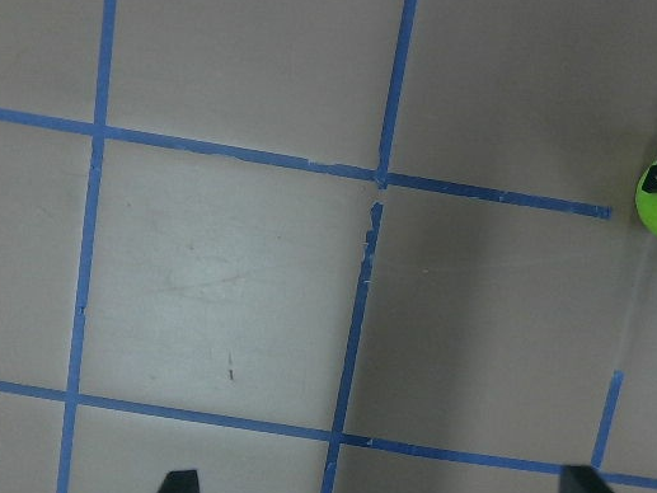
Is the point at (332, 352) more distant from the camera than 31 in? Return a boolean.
False
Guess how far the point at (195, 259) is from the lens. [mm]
~510 mm.
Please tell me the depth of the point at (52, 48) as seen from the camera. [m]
~0.486 m.
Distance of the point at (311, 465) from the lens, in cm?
~53.6 cm.
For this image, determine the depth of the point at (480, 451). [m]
~0.533 m.
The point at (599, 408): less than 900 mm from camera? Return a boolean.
True
